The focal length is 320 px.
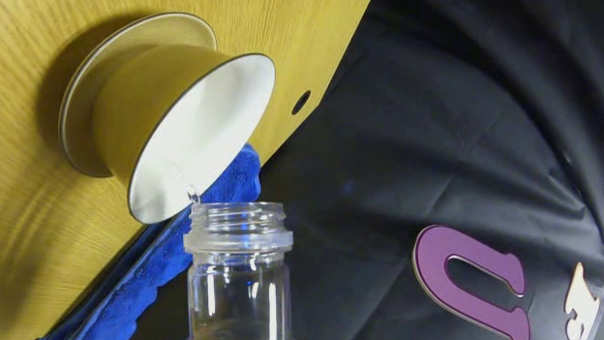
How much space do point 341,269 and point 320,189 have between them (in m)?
0.189

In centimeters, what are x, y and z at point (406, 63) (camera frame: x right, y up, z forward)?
(27.3, 31.4, 72.5)

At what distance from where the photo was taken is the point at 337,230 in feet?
1.984

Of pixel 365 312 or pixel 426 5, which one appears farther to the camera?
pixel 426 5

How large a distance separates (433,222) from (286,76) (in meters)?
0.462

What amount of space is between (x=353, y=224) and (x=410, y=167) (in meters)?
0.188

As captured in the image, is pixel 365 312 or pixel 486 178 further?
pixel 486 178

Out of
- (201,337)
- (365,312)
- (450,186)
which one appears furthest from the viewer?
(450,186)

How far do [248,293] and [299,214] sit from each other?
517 mm

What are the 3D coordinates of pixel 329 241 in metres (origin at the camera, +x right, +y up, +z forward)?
(0.057, -0.159, 0.596)

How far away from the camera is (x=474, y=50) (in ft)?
2.405

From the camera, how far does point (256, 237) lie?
11.0 centimetres

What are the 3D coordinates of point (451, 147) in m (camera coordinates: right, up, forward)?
(0.356, 0.071, 0.676)

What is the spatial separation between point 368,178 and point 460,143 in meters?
0.272

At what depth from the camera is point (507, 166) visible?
674mm

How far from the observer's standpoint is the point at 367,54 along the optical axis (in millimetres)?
738

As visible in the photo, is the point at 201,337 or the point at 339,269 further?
the point at 339,269

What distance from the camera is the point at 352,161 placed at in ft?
2.135

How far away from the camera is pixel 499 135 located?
0.690 m

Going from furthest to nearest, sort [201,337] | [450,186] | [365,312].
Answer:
[450,186]
[365,312]
[201,337]

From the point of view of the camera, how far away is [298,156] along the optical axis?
0.667 meters

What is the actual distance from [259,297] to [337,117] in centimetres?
61.6

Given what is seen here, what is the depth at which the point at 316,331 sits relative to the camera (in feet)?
1.733
